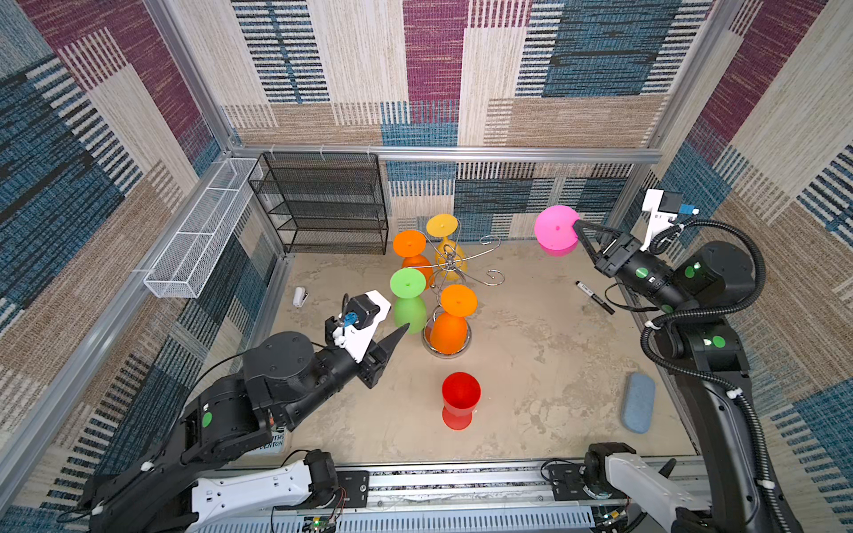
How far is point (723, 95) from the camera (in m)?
0.756
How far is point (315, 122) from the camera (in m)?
0.912
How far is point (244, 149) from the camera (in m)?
0.941
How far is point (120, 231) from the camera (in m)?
0.620
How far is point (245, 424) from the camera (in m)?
0.367
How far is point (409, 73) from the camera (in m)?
0.820
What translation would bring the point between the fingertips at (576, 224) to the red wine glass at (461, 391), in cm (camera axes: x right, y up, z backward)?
-17.5, -34.7, -19.5
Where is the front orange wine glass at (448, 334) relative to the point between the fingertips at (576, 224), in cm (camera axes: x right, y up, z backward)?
-20.6, -21.3, -16.5
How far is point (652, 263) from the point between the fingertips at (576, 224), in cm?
12.7
